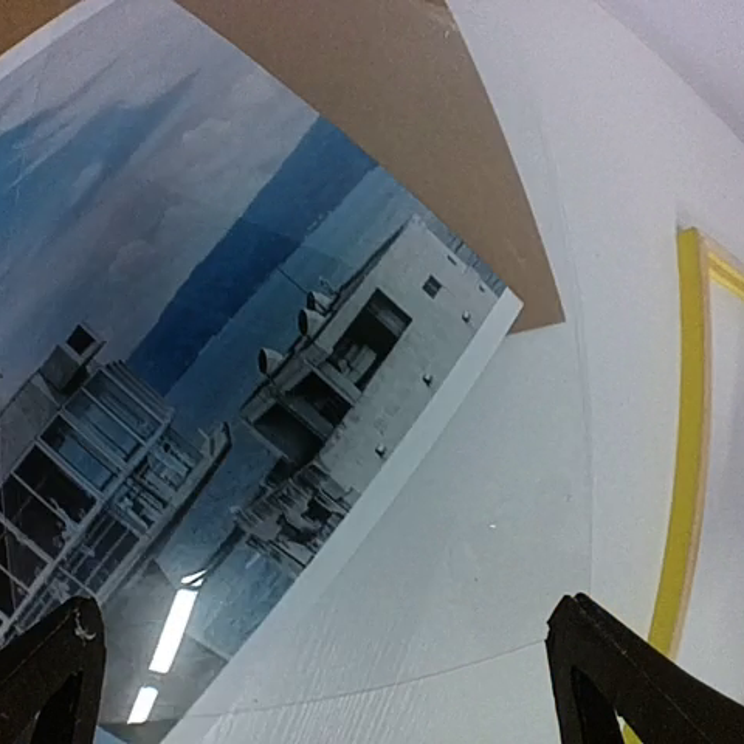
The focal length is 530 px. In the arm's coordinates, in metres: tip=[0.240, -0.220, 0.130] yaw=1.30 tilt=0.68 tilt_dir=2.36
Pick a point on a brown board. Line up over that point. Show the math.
Brown board: pixel (375, 124)
Spot straight below the gripper: (216, 528)
Error right in the image ≈ 0.078 m
Error up in the image ≈ 0.205 m
Image right, in the arm's axes = (cos(yaw), sin(yaw)) = (cos(1.30), sin(1.30)) = (0.267, 0.964)
Image up, in the arm's axes = (-sin(yaw), cos(yaw)) = (-0.964, 0.267)
Move = error right * image right + error up * image up = 0.078 * (0.267, 0.964) + 0.205 * (-0.964, 0.267) = (-0.177, 0.130) m
Target = tip + move = (0.240, -0.220) + (-0.177, 0.130) = (0.063, -0.090) m
Length of the move = sqrt((-0.177)^2 + 0.130^2) = 0.220 m
Lined up already (within 0.02 m)? 0.220 >= 0.02, so no
